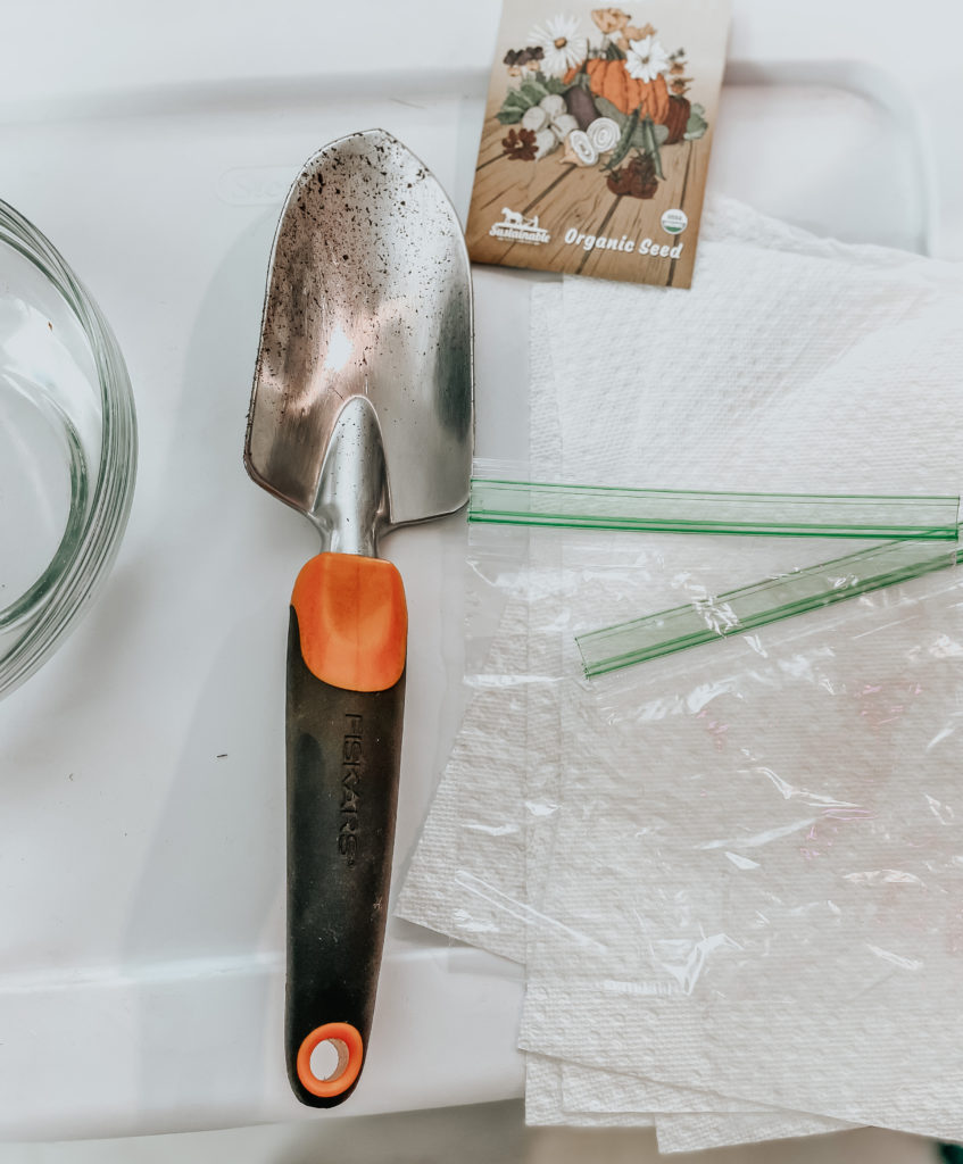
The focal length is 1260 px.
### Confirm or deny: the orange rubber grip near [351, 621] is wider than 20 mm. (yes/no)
yes

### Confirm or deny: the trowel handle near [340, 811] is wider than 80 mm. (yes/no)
no

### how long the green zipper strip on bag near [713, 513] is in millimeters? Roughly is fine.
182 mm

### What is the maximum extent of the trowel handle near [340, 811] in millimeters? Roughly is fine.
182 mm

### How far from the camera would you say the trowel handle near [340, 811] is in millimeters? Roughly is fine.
415 mm

